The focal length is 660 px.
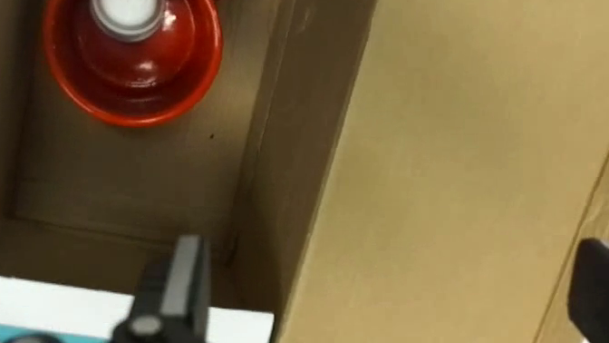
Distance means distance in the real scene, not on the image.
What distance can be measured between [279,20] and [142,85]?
3.77 inches

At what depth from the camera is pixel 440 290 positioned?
30.7 centimetres

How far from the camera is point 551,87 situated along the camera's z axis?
0.290 metres

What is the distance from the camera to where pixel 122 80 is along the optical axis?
388 mm

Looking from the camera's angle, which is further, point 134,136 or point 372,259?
point 134,136

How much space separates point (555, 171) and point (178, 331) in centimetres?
23.2

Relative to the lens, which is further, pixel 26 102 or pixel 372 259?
pixel 26 102

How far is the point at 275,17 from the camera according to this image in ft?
1.398

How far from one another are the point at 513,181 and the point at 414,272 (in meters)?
0.059

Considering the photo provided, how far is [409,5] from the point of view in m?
0.268

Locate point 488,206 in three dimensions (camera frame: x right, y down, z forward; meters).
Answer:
(0.081, 0.016, 0.300)

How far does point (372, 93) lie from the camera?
0.902 feet

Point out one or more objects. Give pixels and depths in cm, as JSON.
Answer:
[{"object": "bottle", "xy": [127, 2], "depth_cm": 34.9}, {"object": "red cup", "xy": [190, 63], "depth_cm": 38.0}]

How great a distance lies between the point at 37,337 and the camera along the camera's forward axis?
0.106 metres

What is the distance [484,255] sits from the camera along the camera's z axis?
30.6cm

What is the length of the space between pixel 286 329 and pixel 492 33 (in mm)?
155

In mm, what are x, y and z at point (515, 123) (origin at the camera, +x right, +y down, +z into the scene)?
(89, -20, 291)

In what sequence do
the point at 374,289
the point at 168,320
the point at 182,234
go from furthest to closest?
the point at 182,234, the point at 374,289, the point at 168,320
